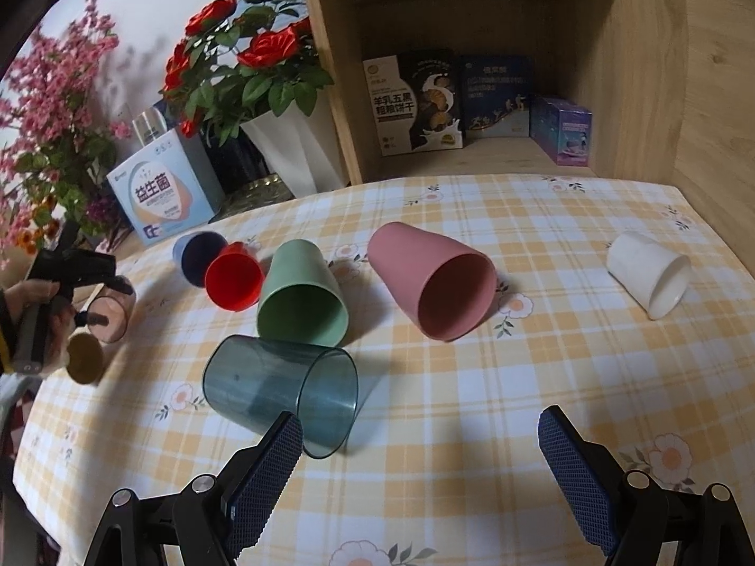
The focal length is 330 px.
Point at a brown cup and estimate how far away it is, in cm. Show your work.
Pixel: (442, 283)
Opposite edges: (367, 251), (487, 311)
Apparent span = √((487 - 367)² + (311 - 251)²) = 134 px
Actual span ≈ 11.4 cm
Distance = focal length × actual span / apparent span = 330 × 11.4 / 134 = 28.1 cm
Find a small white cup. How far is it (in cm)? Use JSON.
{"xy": [653, 273], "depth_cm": 20.7}
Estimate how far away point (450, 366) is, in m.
0.237
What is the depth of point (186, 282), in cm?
37.9
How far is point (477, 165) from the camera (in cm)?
53.5
